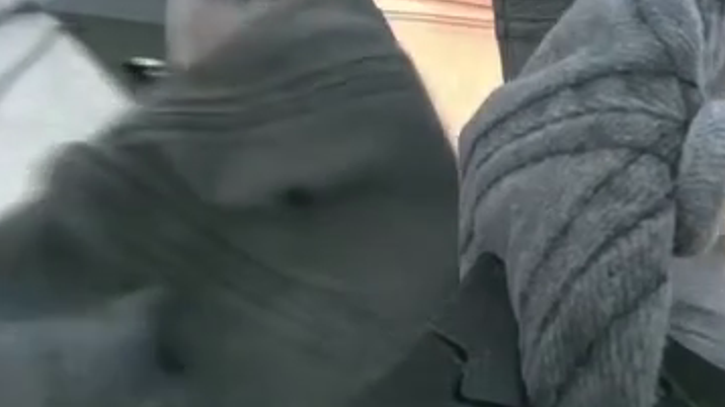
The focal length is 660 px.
The Euclidean distance from the knit hat at (592, 359) to point (294, 231) measures 16.7 cm.
The estimated depth of the knit hat at (592, 359) from the camera is 6.8 cm.
In this image, the depth of point (294, 231) is roughly 22.9 cm.
Of the two, point (614, 165) and point (207, 82), the one nearest the camera is point (614, 165).
Point (614, 165) lies at a distance from point (671, 160) of about 0.7 cm.
Seen from the camera, point (671, 160) lies at a depth of 8.1 cm.
